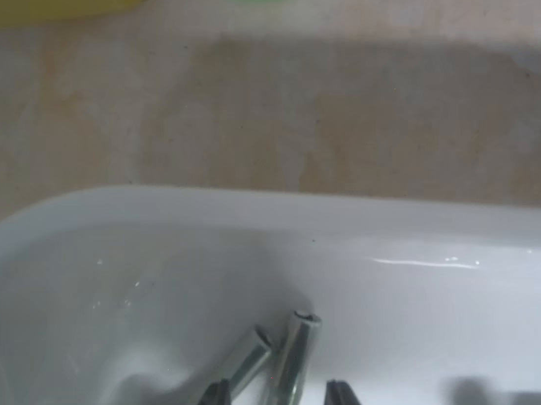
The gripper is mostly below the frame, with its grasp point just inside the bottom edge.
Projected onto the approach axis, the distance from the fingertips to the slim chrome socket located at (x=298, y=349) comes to 17 millimetres.
